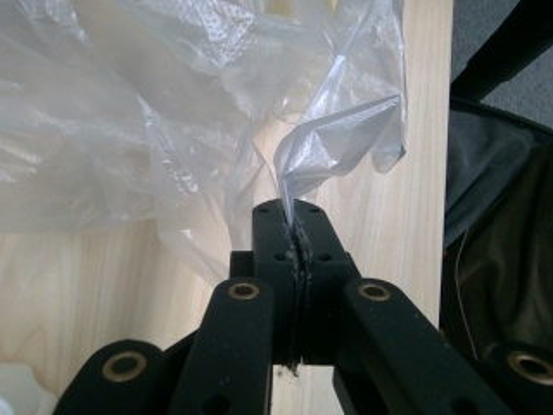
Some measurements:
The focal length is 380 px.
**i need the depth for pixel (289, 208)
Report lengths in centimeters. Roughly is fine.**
11

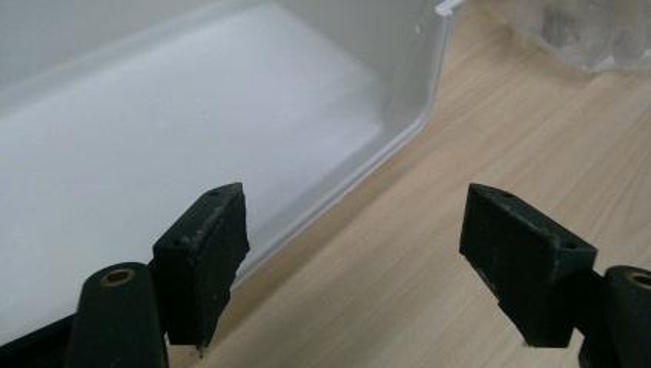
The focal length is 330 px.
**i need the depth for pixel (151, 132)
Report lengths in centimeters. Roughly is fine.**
20

